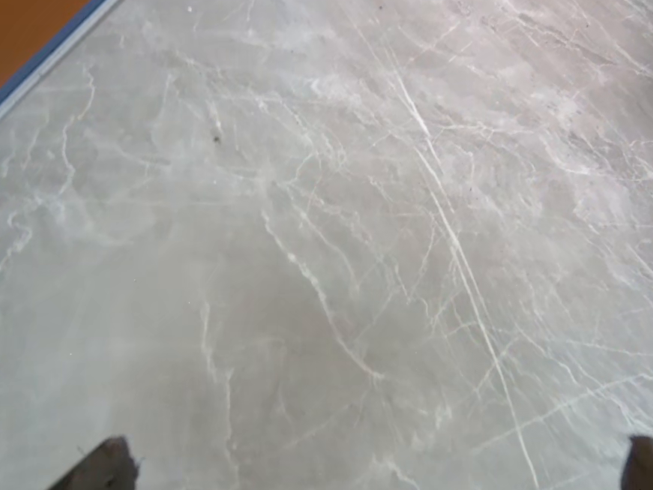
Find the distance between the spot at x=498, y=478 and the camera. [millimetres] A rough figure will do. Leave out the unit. 190
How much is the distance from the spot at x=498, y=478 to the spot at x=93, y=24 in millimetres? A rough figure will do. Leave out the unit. 290
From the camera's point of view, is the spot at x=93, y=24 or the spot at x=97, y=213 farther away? spot at x=93, y=24
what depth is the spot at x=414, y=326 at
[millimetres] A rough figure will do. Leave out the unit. 213
